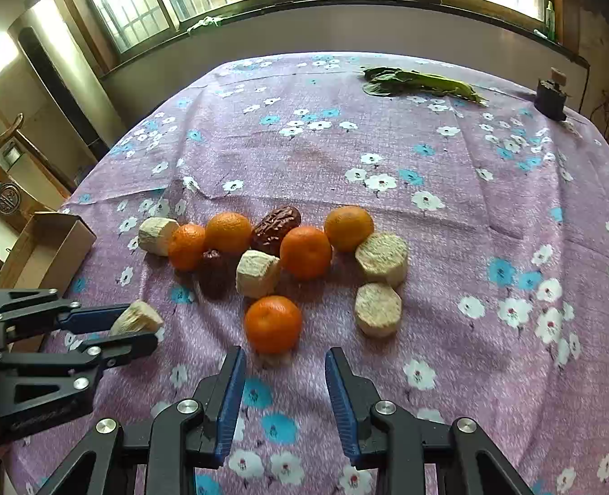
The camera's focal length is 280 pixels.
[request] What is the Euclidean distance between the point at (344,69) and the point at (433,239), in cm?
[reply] Roughly 38.9 centimetres in a straight line.
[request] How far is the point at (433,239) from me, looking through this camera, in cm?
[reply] Depth: 18.8 centimetres.
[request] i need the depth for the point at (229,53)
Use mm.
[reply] The camera is 1130 millimetres from the point at (229,53).
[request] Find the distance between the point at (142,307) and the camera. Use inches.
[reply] It's roughly 6.2 inches from the lens.
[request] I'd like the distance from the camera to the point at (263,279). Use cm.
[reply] That's 16.5 centimetres.
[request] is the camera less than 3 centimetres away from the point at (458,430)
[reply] No.
